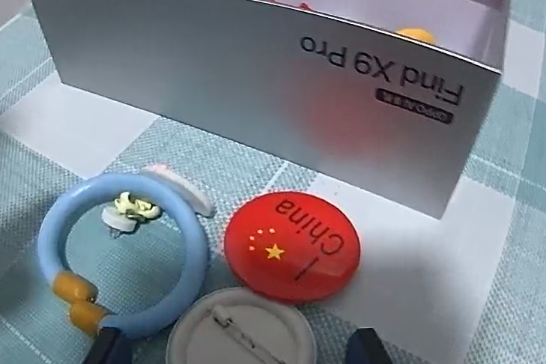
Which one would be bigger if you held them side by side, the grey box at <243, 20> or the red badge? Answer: the grey box
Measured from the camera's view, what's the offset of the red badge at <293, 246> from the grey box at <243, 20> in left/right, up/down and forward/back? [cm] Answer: right: 1 centimeter; down: 7 centimeters; forward: 1 centimeter
